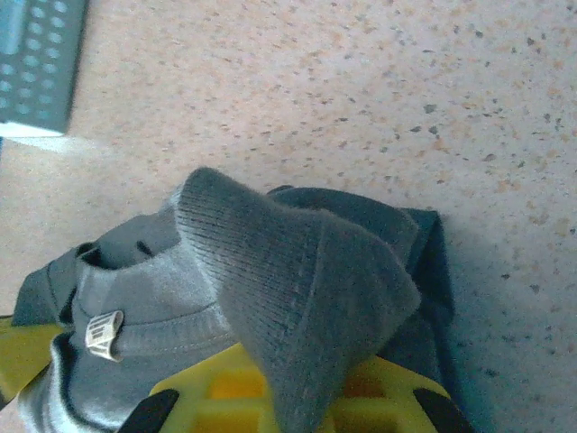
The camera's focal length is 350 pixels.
Q: between pixel column 40, row 46 and pixel column 187, row 120 which is further from camera
A: Pixel column 40, row 46
Q: How far off is pixel column 489, row 148 from pixel column 61, row 193 in inches? Round it. Say it as you would aloud.
A: Fifteen inches
Q: Distance from camera: which is greater, pixel column 333, row 71 or pixel column 217, row 19?
A: Pixel column 217, row 19
Q: What depth does the camera see pixel column 61, row 193 at in inches? Round it. Say it as you would aloud.
A: Fourteen inches
Q: i need the depth for pixel column 489, row 148
Use inches. Round it. Say it as you would aloud.
A: Five inches
Q: How far away from the viewer does pixel column 485, row 125 sit in inches? Round it. Say it as you would aloud.
A: Five inches
Q: need distance pixel column 40, row 46 to pixel column 485, row 125
Use inches. Round it. Say it as you would aloud.
A: Fourteen inches
